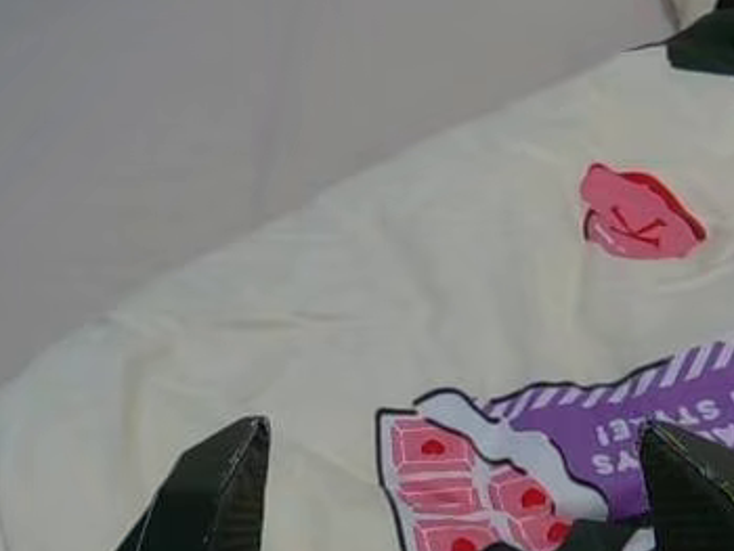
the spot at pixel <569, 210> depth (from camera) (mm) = 441
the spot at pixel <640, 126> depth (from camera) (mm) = 492
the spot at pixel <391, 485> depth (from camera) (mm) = 329
